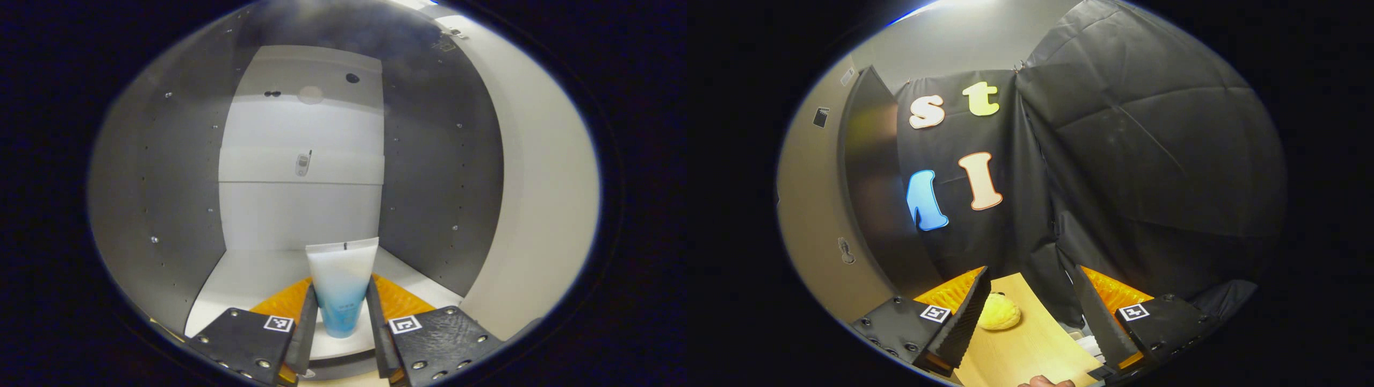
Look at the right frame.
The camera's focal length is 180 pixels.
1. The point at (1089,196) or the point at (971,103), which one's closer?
The point at (1089,196).
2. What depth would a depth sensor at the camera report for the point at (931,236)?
Around 72.9 centimetres.
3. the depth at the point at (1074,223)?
Around 88.0 centimetres.
